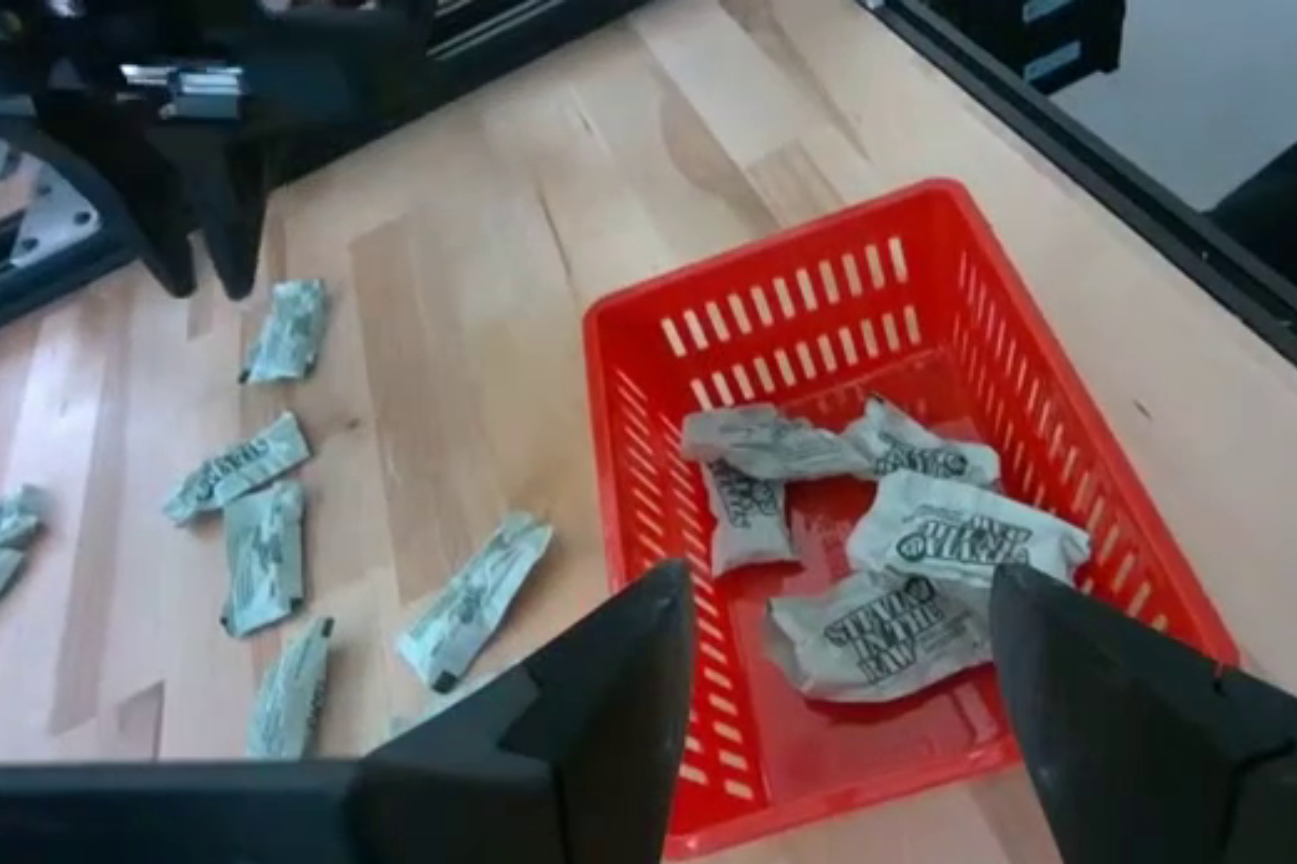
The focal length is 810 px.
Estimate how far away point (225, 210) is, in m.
0.292
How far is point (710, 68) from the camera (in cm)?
39.4
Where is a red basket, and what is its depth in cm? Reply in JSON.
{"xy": [872, 302], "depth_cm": 24.3}
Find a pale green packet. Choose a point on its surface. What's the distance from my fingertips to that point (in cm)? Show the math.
Where the fingertips would meet: at (846, 596), depth ~ 11.0 cm
Pale green packet: at (275, 451), depth ~ 31.1 cm
Ahead = object depth - fingertip depth = 31.1 - 11.0 = 20.1 cm
Right of the fingertips ~ -20.3 cm
Down from the fingertips ~ -2.0 cm
Distance = sqrt(ahead**2 + right**2 + down**2) = sqrt(20.1**2 + (-20.3)**2 + (-2.0)**2) = 28.6 cm
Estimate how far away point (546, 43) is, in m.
0.443
